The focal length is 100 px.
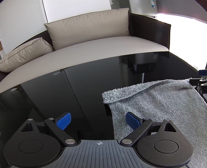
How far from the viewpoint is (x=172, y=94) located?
0.580ft

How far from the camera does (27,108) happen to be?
0.809ft

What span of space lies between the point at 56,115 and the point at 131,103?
16.7 centimetres

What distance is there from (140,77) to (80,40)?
0.914 metres

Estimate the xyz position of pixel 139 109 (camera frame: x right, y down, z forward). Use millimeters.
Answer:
(76, 36, 167)

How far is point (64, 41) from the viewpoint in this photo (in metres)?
0.935

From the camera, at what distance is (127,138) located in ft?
0.214

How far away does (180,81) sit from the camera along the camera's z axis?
0.620 feet

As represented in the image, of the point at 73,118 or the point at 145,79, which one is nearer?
the point at 73,118

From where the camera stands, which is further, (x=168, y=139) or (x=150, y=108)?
(x=150, y=108)

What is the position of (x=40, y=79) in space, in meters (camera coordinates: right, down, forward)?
(-0.258, -0.046, 0.378)

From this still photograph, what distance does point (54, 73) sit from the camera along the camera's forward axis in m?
0.393

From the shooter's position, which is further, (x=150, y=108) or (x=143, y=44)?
(x=143, y=44)

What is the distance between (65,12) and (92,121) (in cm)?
143.4

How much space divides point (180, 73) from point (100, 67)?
0.288 meters

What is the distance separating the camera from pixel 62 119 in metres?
0.115

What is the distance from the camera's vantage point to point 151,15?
93.5 cm

